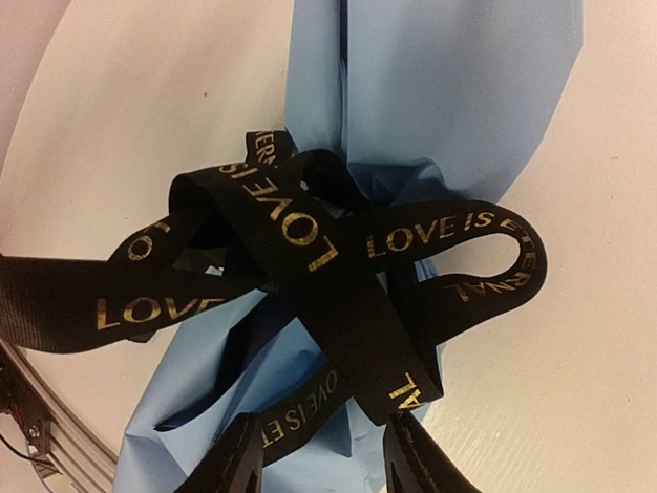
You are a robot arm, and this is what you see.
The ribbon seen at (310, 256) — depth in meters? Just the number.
0.099
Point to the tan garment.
not visible
